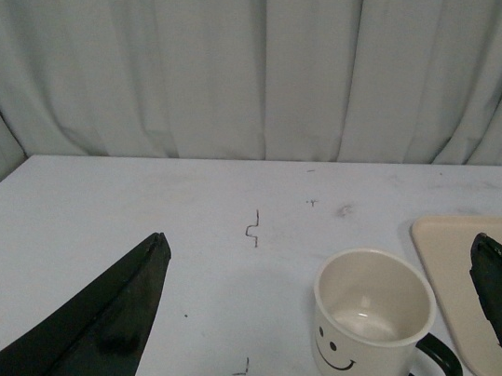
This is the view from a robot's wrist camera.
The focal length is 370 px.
Operator: Work out where to send the fingers, relative to themselves, to reach the mug. [m] Digits only. Use signs: + is right and up and forward.
Robot: [0.087, -0.259, 0.170]
